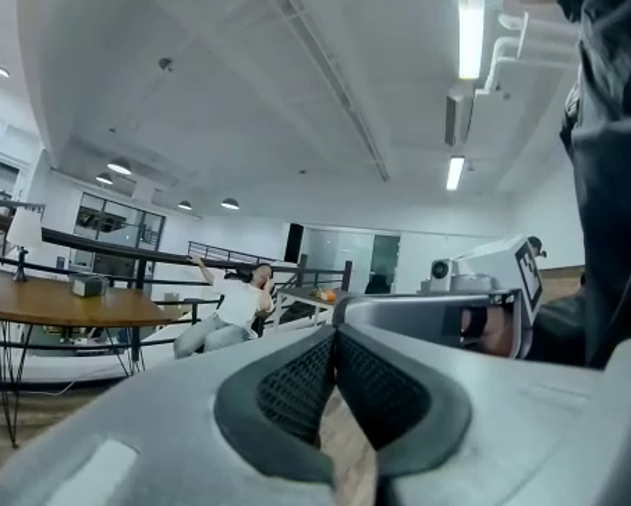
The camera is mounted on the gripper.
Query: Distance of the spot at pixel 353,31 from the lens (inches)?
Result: 58.6 in
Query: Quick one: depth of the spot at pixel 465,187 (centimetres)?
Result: 394.0 cm
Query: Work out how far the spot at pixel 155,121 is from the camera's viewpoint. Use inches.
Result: 150.2 in
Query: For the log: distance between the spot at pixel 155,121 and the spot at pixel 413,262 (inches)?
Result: 278.7 in
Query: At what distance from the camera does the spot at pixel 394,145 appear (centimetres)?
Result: 355.8 cm
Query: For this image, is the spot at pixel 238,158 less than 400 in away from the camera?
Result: yes
